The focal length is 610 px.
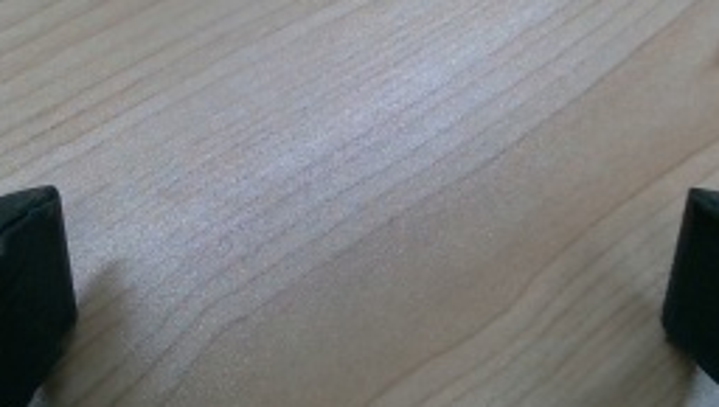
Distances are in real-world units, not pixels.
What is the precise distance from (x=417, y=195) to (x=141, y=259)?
0.157 feet

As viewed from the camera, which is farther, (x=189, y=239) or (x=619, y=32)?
(x=619, y=32)

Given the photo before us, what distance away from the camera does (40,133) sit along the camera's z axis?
0.347 ft

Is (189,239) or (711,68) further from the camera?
(711,68)

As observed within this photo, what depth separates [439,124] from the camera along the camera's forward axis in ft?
0.371

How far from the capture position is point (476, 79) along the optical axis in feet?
0.387

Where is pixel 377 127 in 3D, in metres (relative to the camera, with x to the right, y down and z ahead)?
(0.003, -0.014, 0.112)

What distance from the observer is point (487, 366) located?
0.316 ft

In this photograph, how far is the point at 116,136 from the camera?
0.351 ft

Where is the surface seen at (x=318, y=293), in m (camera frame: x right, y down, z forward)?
(-0.007, 0.014, 0.099)

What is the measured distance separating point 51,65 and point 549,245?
97 mm

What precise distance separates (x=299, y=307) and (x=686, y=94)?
84mm

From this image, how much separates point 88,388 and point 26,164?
0.042m

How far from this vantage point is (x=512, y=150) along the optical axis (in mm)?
112

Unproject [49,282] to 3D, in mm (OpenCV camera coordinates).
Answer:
(-41, 10, 77)

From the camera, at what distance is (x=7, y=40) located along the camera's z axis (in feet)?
0.372

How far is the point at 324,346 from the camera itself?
95mm

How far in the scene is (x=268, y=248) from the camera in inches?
3.97

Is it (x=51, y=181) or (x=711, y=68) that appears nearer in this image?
(x=51, y=181)

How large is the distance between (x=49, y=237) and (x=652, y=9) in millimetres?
121

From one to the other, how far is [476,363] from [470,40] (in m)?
0.062
